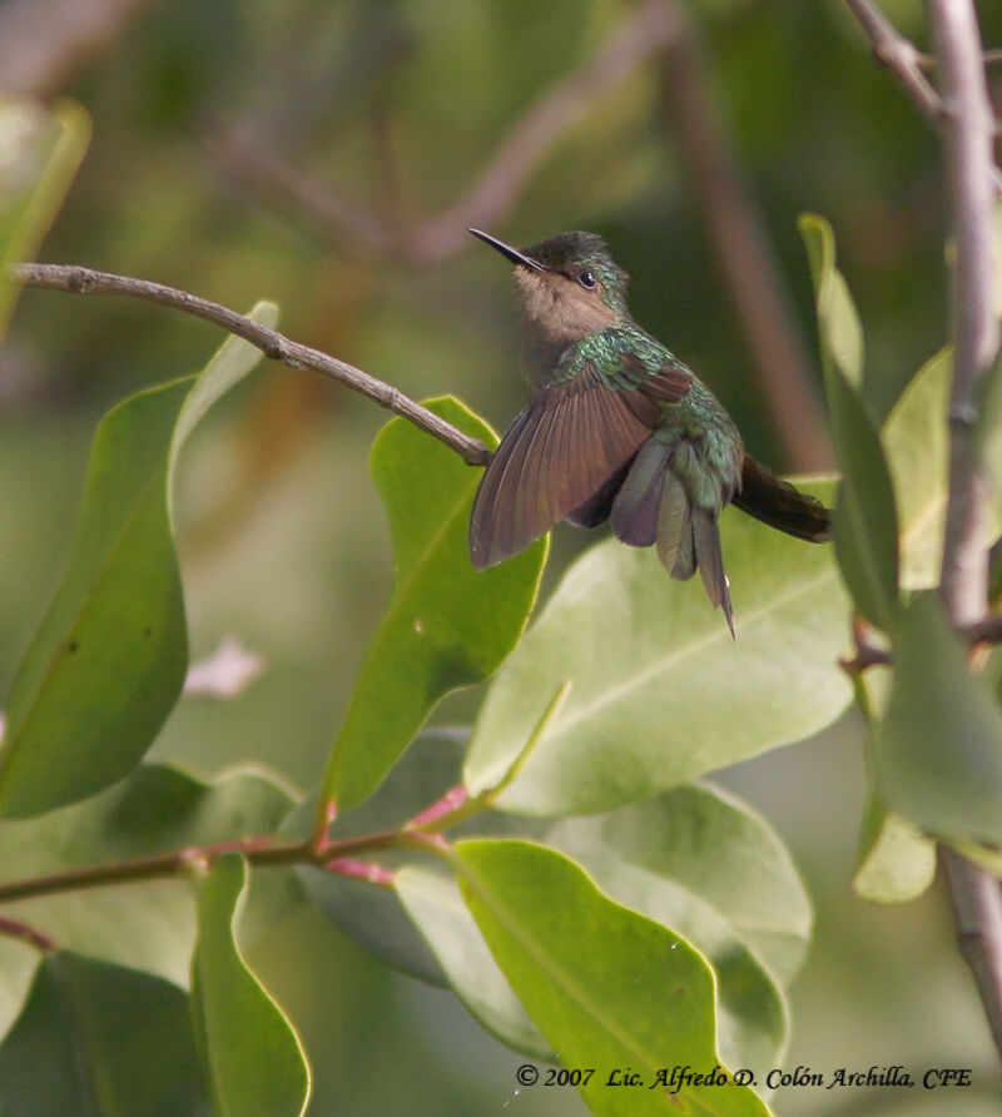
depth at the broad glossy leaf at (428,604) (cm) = 43.2
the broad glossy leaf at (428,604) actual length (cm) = 7.6
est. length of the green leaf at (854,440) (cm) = 6.4
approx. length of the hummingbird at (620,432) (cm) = 8.8
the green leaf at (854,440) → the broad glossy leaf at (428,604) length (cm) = 10.4
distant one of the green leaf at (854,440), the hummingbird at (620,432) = hummingbird
